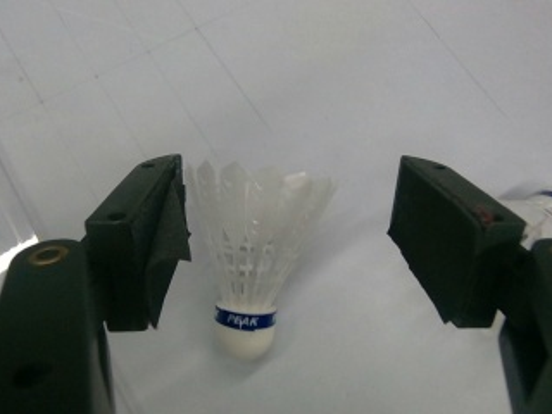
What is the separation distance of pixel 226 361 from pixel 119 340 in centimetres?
4.8

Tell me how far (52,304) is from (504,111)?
0.238 meters

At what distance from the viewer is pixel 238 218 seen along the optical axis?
0.453 feet

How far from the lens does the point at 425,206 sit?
3.72 inches

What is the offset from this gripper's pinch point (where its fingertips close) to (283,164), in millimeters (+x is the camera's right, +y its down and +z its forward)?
(1, -17, 85)

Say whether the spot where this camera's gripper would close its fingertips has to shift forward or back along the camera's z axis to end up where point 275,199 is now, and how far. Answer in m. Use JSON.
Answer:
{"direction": "forward", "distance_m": 0.029}

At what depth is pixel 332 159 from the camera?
0.643ft

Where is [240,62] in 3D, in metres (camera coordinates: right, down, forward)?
(-0.020, -0.079, 0.205)

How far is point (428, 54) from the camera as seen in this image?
21.9 cm

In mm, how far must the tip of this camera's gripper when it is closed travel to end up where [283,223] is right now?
35

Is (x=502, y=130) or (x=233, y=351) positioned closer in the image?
(x=233, y=351)

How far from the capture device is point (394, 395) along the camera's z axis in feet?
0.556

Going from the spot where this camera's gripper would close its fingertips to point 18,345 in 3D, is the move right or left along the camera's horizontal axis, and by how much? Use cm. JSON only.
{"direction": "left", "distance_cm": 4.1}

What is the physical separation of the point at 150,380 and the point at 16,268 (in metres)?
0.113

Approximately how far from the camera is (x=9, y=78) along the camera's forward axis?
190 mm

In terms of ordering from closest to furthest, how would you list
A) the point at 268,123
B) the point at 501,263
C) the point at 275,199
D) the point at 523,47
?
the point at 501,263, the point at 275,199, the point at 268,123, the point at 523,47

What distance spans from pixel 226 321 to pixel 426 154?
13.6cm

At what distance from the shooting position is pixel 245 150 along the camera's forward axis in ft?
0.632

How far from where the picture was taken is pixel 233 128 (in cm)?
19.5

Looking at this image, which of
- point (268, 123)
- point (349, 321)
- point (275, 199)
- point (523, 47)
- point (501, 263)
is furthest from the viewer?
point (523, 47)

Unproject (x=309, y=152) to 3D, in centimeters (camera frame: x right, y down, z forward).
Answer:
(1.7, -2.8, 19.6)

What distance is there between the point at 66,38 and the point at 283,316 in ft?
0.607

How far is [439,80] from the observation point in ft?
0.706

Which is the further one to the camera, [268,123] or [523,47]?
[523,47]

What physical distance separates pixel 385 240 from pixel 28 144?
18.3cm

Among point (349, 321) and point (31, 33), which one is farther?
point (31, 33)

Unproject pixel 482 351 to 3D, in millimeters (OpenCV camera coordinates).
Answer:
(98, 69, 178)
